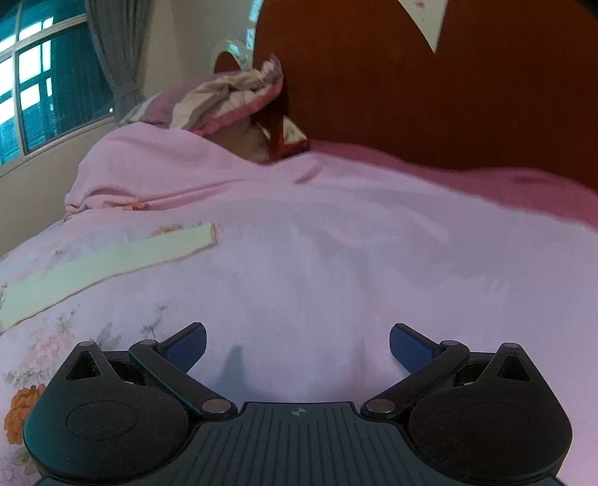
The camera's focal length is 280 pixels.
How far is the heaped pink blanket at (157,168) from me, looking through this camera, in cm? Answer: 51.9
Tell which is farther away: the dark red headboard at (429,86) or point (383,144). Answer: point (383,144)
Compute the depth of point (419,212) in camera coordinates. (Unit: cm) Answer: 31.3
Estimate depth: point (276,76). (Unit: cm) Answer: 66.1
